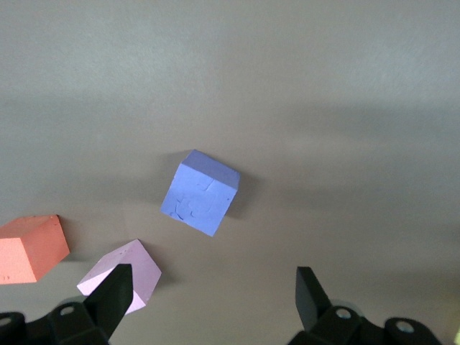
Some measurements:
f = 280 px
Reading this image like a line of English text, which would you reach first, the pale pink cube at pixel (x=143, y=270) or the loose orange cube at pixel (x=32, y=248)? The loose orange cube.
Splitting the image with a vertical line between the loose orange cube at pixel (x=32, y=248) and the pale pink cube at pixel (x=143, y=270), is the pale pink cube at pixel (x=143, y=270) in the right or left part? Right.
